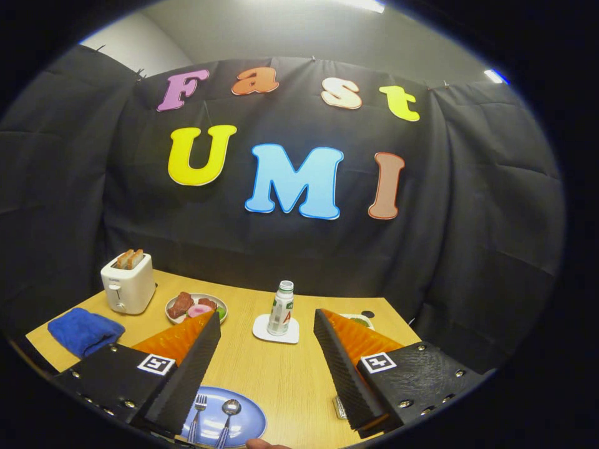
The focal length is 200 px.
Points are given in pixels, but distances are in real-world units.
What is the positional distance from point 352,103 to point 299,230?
67.4 cm

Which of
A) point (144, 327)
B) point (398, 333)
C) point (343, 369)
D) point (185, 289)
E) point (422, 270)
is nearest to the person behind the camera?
point (343, 369)

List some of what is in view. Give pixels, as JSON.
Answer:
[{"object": "silver fork", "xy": [199, 406]}, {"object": "round blue plate", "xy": [249, 419]}]

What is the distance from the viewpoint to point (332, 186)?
2.475 feet

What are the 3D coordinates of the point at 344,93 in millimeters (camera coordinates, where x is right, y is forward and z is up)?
(225, 712, 660)

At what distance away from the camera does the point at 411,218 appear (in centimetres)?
78.1

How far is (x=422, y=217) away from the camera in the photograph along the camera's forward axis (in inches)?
30.47

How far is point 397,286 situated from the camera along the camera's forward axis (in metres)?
0.81

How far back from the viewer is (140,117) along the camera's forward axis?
0.68 m

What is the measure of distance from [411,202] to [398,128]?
0.38m

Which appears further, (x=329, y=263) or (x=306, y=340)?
(x=329, y=263)

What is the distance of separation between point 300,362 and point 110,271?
23.51 inches

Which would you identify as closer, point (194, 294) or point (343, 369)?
point (343, 369)

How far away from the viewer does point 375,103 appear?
28.38 inches

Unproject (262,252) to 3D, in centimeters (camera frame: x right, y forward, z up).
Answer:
(-14.3, 77.8, -12.6)

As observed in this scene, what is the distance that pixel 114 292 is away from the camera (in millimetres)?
367

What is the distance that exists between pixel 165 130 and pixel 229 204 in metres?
0.54

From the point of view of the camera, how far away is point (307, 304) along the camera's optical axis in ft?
2.42
